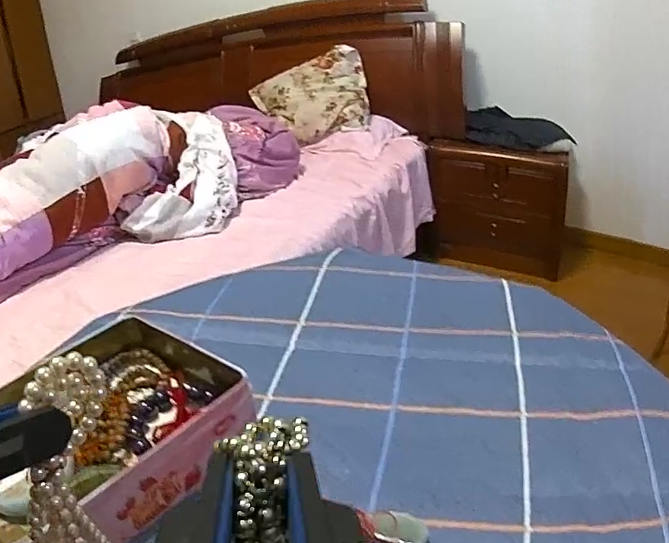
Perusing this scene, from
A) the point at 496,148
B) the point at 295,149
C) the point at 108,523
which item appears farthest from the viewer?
the point at 496,148

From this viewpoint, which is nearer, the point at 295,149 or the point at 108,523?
the point at 108,523

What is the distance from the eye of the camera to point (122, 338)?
14.08 inches

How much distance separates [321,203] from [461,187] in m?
0.711

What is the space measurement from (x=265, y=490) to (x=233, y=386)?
7.75 inches

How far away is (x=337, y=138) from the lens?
1637 mm

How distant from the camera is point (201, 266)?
88.2cm

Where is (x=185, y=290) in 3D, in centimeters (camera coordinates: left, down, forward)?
(15.4, 1.8, 46.5)

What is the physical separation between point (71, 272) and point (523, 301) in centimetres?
90.5

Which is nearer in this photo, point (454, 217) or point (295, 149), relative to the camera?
point (295, 149)

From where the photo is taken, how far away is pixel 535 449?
0.262 meters

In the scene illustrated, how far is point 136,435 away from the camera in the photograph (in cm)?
27.8

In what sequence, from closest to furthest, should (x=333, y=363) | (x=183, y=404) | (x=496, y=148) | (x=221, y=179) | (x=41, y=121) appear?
(x=183, y=404), (x=333, y=363), (x=221, y=179), (x=496, y=148), (x=41, y=121)

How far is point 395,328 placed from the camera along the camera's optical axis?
0.386 meters

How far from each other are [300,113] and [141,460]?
1.624 metres

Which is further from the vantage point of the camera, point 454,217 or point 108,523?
point 454,217

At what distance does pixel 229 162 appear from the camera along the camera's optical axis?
1.182m

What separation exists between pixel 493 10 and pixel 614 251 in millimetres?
1128

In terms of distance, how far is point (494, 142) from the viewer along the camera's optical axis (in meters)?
1.641

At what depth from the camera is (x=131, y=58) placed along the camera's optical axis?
2.276m

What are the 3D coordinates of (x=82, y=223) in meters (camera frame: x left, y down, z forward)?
(0.563, -0.127, 0.949)

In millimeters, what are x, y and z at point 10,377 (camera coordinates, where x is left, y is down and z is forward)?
(501, 151, 584)

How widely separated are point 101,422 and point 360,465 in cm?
17.7
